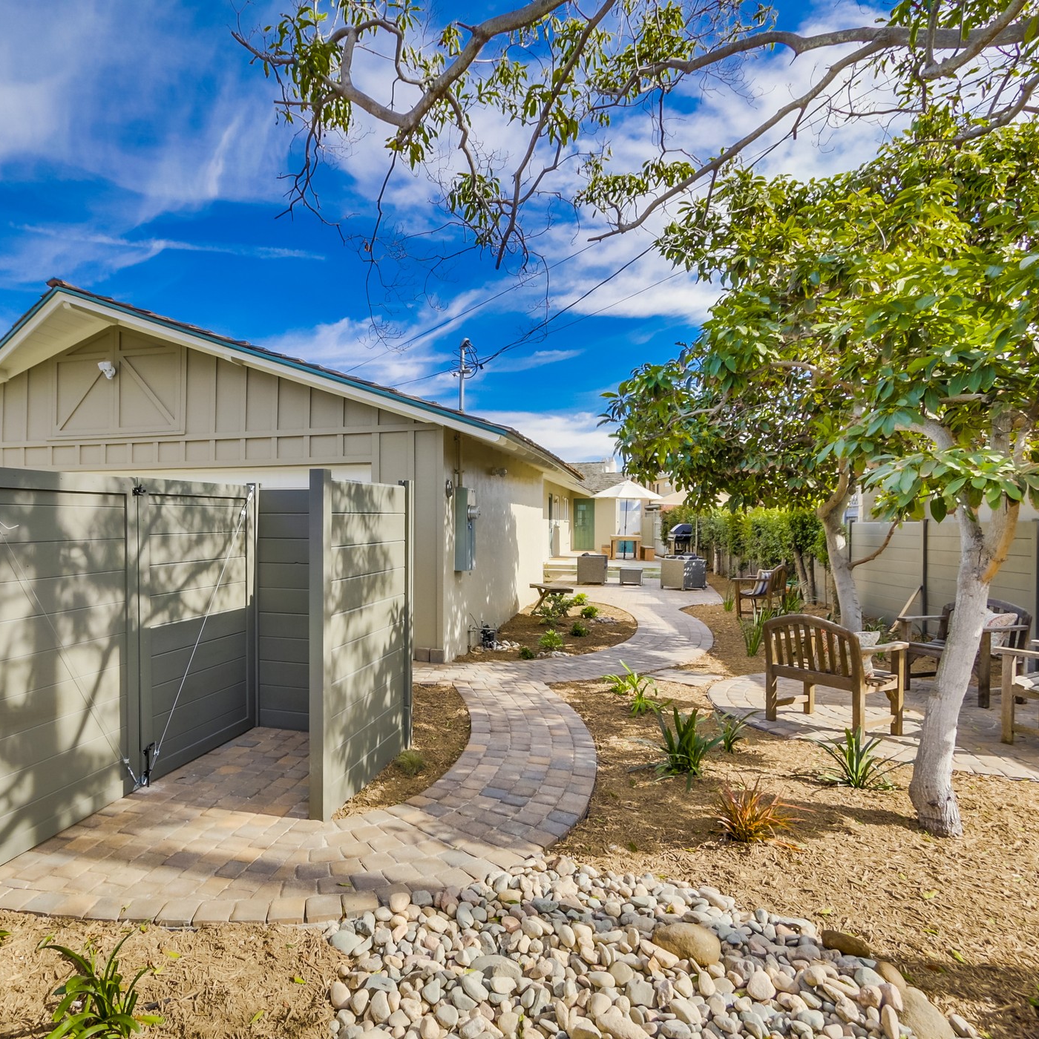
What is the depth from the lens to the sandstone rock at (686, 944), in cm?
254.7
